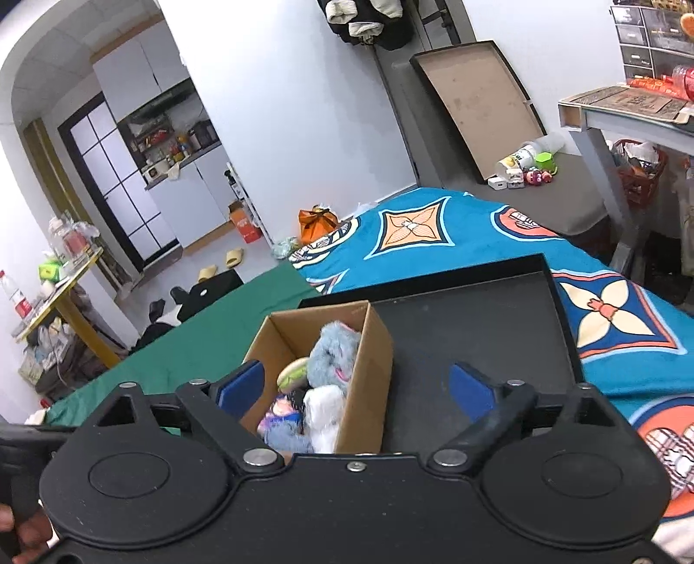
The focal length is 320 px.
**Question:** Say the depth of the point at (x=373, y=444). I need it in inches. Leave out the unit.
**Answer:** 11.7

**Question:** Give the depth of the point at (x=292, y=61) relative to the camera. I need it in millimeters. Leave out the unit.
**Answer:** 1321

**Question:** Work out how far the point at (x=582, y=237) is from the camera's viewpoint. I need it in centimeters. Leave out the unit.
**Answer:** 50.3

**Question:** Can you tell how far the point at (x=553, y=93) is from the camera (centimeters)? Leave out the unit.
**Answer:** 71.4

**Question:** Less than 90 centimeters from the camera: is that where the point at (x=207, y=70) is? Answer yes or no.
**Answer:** no

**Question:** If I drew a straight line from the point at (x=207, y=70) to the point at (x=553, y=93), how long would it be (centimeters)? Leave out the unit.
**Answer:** 148.1

